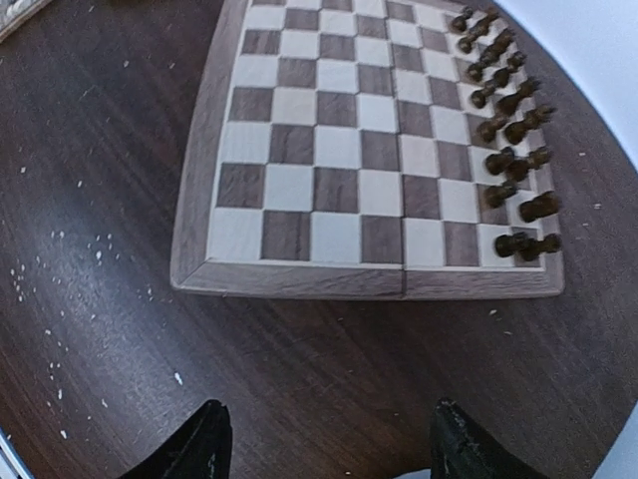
Question: i need the depth for the spot at pixel 332,444
A. 14in
B. 8in
C. 25in
D. 45in
Answer: B. 8in

Question: depth from camera for the spot at pixel 460,95
A. 4in
B. 10in
C. 6in
Answer: B. 10in

Question: Which of the spot at pixel 437,94 and the spot at pixel 291,205 is the camera farther from?
A. the spot at pixel 291,205
B. the spot at pixel 437,94
Answer: B. the spot at pixel 437,94

Question: please estimate depth for the spot at pixel 412,111
A. 9in
B. 16in
Answer: A. 9in

Question: Which is the far one, the spot at pixel 422,463 or the spot at pixel 341,16?
A. the spot at pixel 422,463
B. the spot at pixel 341,16
Answer: B. the spot at pixel 341,16

Question: Please compute the straight-line distance between the spot at pixel 291,205 and the spot at pixel 460,95.
A. 21in
B. 7in
C. 36in
D. 12in
Answer: B. 7in

